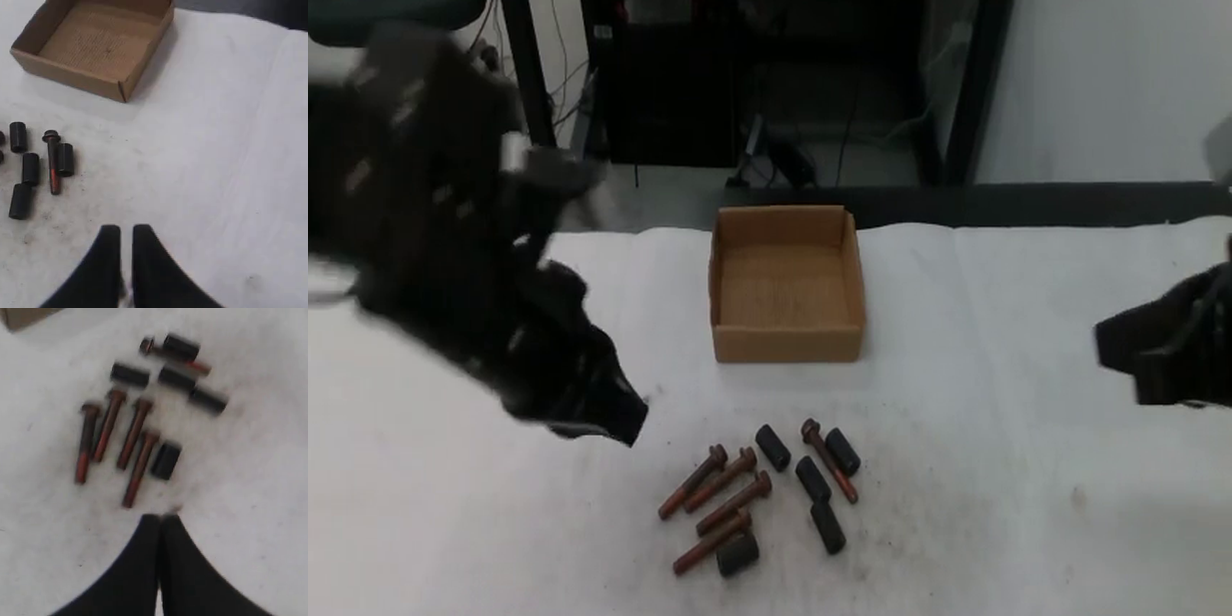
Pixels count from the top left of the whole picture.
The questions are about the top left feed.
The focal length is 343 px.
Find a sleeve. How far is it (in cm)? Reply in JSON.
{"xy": [66, 158], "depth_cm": 36.5}
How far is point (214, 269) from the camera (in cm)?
30.3
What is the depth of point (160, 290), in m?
0.076
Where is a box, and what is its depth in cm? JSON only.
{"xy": [69, 73], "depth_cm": 40.1}
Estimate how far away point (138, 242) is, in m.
0.101
